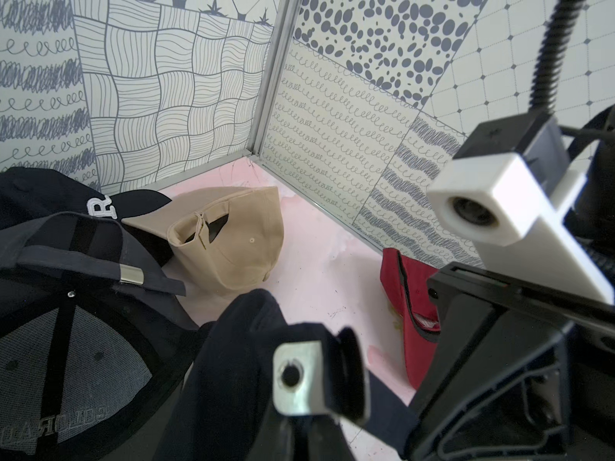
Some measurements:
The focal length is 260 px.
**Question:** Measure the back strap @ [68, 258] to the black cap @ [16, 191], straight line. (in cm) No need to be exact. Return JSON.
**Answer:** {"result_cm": 12}

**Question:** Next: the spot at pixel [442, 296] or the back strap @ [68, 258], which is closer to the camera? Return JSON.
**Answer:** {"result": "spot at pixel [442, 296]"}

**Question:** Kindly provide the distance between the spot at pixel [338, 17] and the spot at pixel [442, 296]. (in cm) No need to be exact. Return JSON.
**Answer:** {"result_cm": 56}

